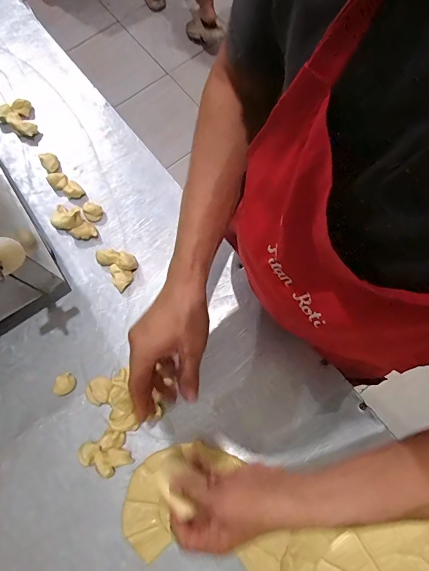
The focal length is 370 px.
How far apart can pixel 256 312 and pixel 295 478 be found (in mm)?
259

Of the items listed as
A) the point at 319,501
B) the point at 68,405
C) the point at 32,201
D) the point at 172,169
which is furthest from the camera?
the point at 172,169

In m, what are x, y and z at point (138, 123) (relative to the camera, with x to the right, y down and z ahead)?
(-0.328, -0.696, 1.585)

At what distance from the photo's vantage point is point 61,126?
26.41 inches

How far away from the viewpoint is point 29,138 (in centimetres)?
65.4

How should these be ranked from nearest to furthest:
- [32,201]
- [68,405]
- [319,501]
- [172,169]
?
[319,501], [68,405], [32,201], [172,169]

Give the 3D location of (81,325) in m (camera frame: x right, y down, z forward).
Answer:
(-0.208, 0.063, 0.579)

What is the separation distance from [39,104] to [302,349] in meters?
0.64

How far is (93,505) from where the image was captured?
0.51 metres

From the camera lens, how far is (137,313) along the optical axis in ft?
1.92

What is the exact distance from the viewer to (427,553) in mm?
490

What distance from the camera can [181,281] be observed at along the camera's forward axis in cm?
40.4

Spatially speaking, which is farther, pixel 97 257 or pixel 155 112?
pixel 155 112

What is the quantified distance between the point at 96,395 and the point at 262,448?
0.824ft

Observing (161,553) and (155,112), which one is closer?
(161,553)

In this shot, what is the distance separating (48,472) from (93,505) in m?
0.08

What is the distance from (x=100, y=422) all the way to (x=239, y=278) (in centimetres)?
30.1

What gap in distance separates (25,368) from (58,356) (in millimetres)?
53

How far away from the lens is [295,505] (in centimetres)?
35.1

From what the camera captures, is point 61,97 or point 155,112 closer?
point 61,97

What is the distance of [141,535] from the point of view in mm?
486

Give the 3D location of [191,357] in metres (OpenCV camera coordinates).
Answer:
(-0.024, 0.078, 0.397)

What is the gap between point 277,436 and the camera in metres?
0.54
